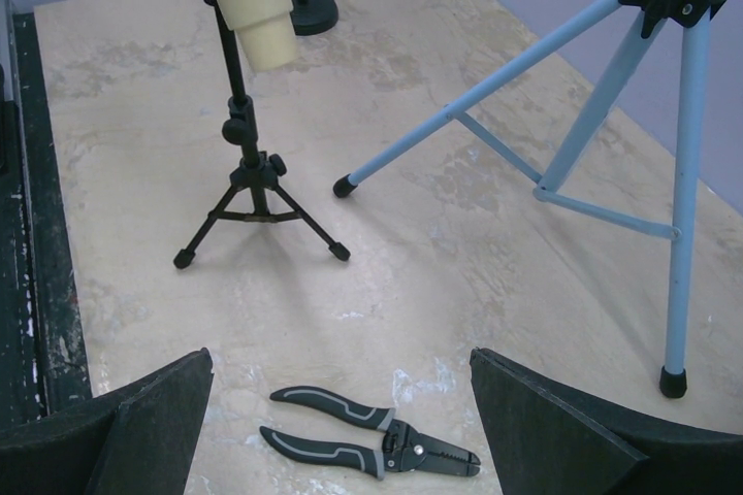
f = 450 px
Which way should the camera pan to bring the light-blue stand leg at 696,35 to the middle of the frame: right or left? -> right
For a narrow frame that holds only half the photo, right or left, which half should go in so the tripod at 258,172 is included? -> left
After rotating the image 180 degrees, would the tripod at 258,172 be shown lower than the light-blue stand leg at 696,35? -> no
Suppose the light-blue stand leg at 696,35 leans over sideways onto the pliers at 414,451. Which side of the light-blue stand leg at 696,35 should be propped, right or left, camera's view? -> left
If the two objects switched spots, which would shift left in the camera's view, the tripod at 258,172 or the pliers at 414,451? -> the pliers
